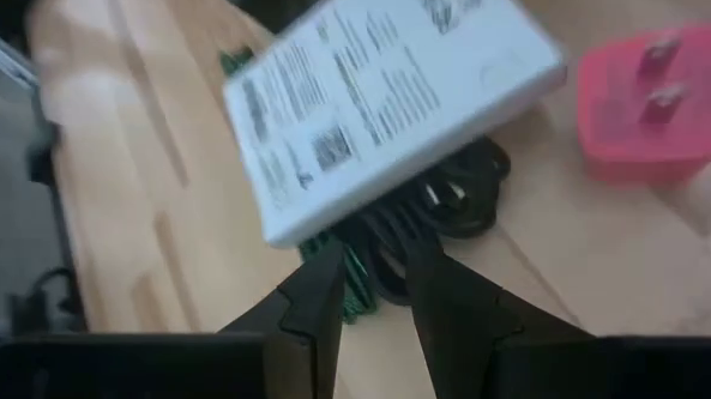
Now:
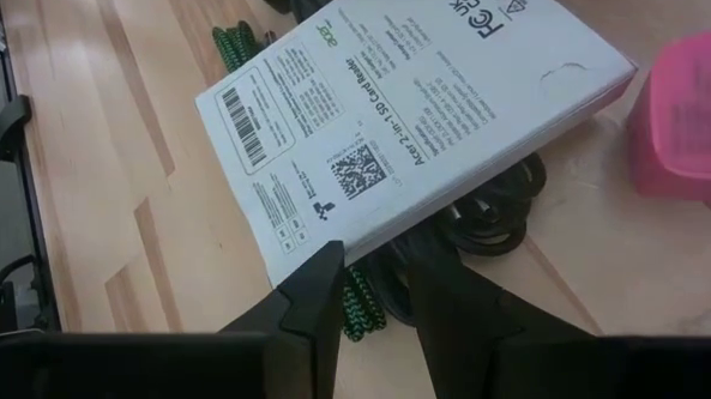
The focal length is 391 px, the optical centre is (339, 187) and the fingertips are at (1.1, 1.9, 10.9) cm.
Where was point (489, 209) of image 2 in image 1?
[465, 197]
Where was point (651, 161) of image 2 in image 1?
[585, 148]
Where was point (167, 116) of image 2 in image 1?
[181, 135]
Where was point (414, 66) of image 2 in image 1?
[383, 59]
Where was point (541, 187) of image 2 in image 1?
[505, 174]
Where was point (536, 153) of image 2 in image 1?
[492, 142]
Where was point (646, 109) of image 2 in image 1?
[577, 104]
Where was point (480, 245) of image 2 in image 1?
[457, 229]
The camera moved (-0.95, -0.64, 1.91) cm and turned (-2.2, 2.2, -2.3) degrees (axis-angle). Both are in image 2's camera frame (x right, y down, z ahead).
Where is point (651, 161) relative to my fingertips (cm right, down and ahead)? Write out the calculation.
Same point in image 1: (585, 148)
Lens distortion: small
Without the rotation = (585, 148) rotated by (2.2, -2.2, 2.3) degrees = (567, 143)
Parallax in x = 567 − 651 = -84 px
Pixels from centre = 567 − 339 = 228 px
Depth = (focal length × move right − pixels from centre × move ahead) ÷ parallax = (391 × (-0.95) − 228 × 1.91) ÷ (-84) = (-371.45 − 435.48) ÷ (-84) = -806.93 ÷ (-84) = 9.6 cm
Right of the camera ≈ 7.8 cm
Down from the camera ≈ -0.7 cm
From the fingertips = (right, down, depth) − fingertips = (7.8, -0.7, 9.6) − (1.1, 1.9, 10.9) = (6.7, -2.6, -1.3) cm
Between the fingers? no
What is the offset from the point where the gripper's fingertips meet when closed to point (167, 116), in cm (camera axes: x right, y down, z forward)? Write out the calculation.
Same point in image 1: (181, 135)
Lens distortion: small
Without the rotation = (181, 135) rotated by (2.2, -2.2, 2.3) degrees = (165, 112)
Parallax in y = 112 − 116 = -4 px, too small to triangulate
Estimated depth ≈ 23.8 cm
Right of the camera = (x − centre x) × depth ÷ focal length = (167 − 339) × 23.8 ÷ 391 = -10.5 cm
Down from the camera = (y − centre y) × depth ÷ focal length = (116 − 187) × 23.8 ÷ 391 = -4.3 cm
From the fingertips = (right, down, depth) − fingertips = (-10.5, -4.3, 23.8) − (1.1, 1.9, 10.9) = (-11.6, -6.2, 12.9) cm
Between the fingers? no
